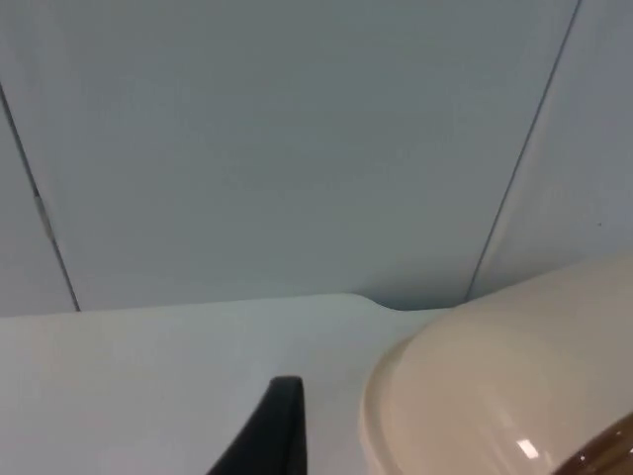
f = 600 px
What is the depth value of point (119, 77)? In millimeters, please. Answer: 400 millimeters.
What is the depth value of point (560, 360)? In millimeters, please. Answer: 278 millimeters.
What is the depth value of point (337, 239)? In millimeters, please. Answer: 558 millimeters.
